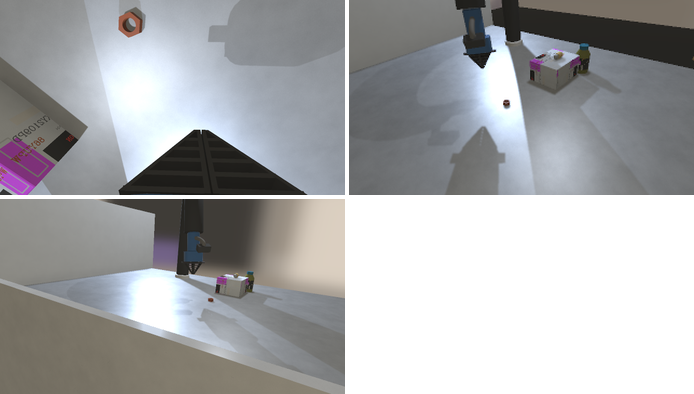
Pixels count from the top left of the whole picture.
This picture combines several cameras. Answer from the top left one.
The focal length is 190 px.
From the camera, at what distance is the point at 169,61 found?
0.631 feet

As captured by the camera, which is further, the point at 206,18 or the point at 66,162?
the point at 66,162

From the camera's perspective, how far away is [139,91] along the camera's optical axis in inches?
8.21

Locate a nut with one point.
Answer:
(124, 24)

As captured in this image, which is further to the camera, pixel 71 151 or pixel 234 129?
pixel 71 151

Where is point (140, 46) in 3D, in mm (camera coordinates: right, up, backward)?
(-32, 51, -189)

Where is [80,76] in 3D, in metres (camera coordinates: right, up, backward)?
(-0.100, 0.023, -0.208)

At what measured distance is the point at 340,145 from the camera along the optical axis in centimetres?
21.1

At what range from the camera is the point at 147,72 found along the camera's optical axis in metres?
0.20

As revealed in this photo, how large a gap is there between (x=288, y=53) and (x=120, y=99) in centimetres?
17.6

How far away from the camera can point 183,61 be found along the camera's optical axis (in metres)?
0.19

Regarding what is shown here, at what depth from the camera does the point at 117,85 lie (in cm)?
20.9

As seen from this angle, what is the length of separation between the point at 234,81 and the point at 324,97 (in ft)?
0.30

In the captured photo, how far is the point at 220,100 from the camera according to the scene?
204 millimetres

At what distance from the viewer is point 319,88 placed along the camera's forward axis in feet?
0.62

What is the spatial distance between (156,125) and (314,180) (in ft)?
0.67

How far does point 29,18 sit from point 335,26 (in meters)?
0.28
